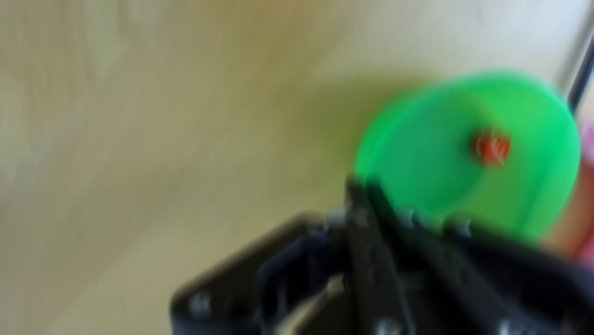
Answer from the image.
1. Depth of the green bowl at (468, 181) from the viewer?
21.6 cm
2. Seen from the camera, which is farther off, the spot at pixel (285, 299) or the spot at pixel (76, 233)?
The spot at pixel (76, 233)
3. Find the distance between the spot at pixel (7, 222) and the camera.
22.0 cm
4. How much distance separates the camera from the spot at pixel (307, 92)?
19.9 cm
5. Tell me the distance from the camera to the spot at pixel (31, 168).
20.7 cm
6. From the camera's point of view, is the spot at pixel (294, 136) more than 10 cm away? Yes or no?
Yes
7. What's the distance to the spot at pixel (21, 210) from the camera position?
21.7 cm
